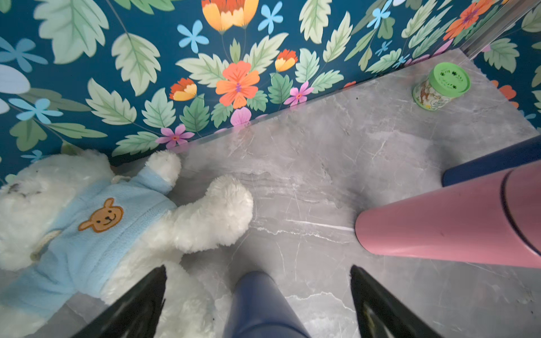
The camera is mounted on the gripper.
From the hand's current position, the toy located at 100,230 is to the left.
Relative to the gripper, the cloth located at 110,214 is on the left.
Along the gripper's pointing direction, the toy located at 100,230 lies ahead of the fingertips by 3.4 in.
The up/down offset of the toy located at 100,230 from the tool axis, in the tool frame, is 2.1 in down.
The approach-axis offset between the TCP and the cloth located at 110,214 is 4.1 in.
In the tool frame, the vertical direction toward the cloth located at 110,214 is down.
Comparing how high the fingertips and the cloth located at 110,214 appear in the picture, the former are lower.
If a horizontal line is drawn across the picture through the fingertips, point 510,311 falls below it.
